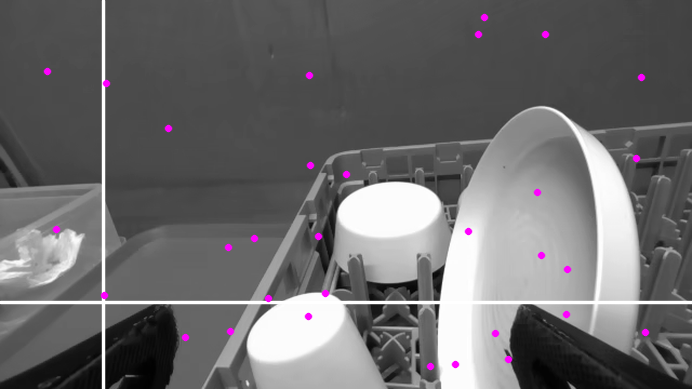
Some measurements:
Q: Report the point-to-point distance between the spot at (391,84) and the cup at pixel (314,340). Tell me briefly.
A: 46.8 centimeters or so.
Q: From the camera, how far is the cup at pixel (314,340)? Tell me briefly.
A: Looks like 16.7 centimeters.
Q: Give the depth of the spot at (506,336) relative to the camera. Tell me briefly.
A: I'd estimate 21.4 centimeters.
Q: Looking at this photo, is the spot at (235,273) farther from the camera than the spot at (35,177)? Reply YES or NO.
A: NO
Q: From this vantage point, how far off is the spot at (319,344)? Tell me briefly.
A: 16.6 centimeters, roughly.
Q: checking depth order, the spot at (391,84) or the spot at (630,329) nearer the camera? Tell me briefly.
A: That would be the spot at (630,329).
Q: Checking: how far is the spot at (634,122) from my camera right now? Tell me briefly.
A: Around 51.3 centimeters.
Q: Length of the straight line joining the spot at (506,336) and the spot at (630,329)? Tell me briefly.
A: About 11.3 centimeters apart.
